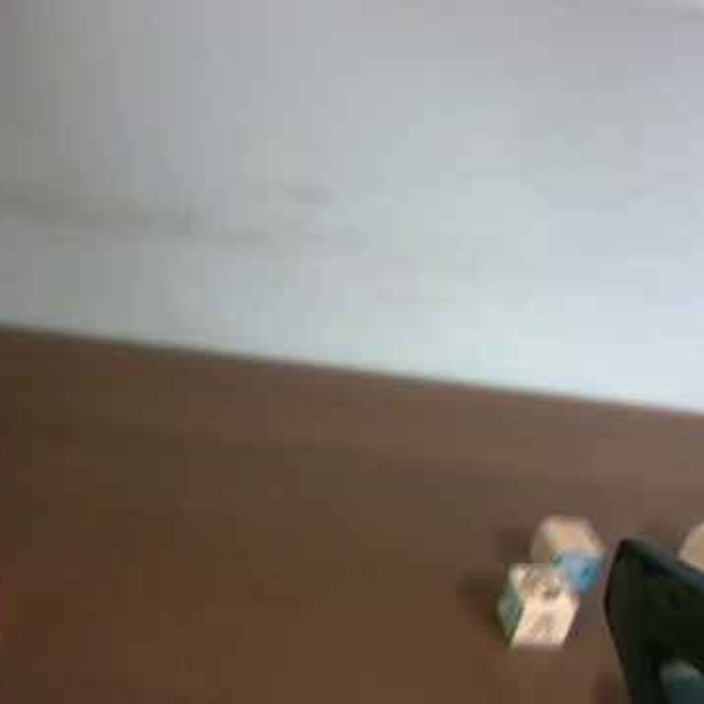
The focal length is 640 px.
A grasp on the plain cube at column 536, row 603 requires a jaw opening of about 4.2 cm.
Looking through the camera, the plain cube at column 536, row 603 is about 34.8 cm away.
